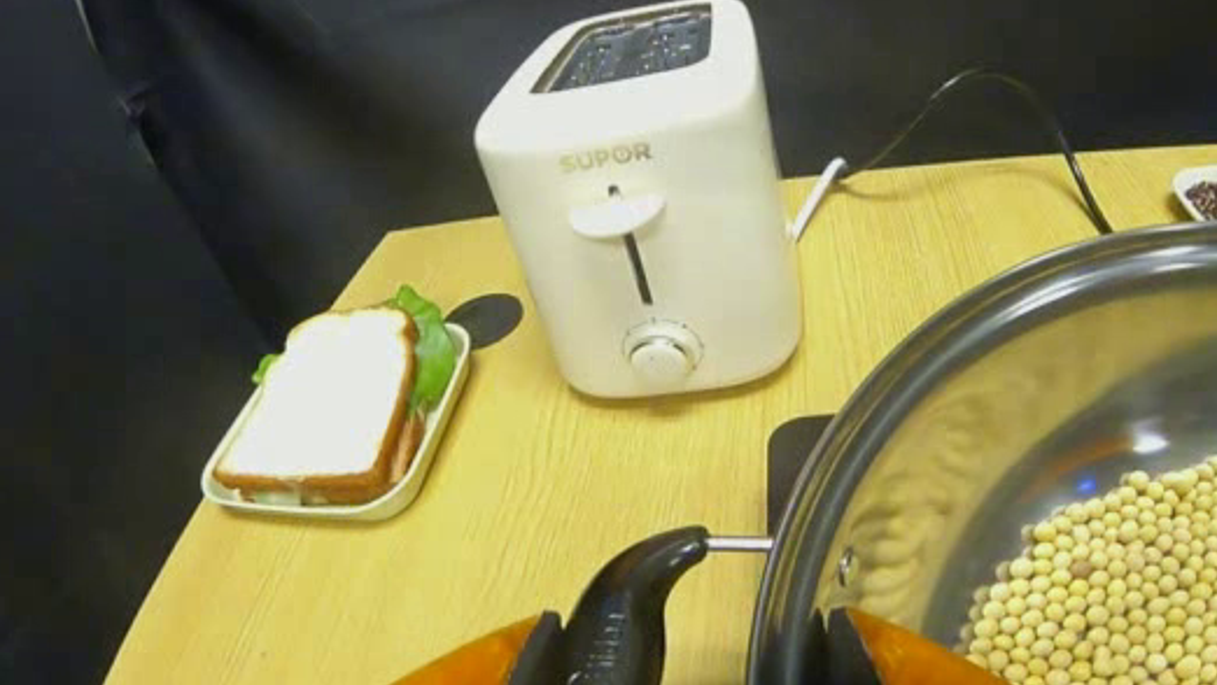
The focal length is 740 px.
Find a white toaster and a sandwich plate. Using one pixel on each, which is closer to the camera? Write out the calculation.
White toaster: at (623, 138), depth ≈ 25.5 cm
Sandwich plate: at (385, 504), depth ≈ 28.2 cm
Comparison: 25.5 < 28.2
Closer to the camera: white toaster
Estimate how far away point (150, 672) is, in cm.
21.6
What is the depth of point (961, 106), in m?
0.543
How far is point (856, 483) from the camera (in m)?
0.152
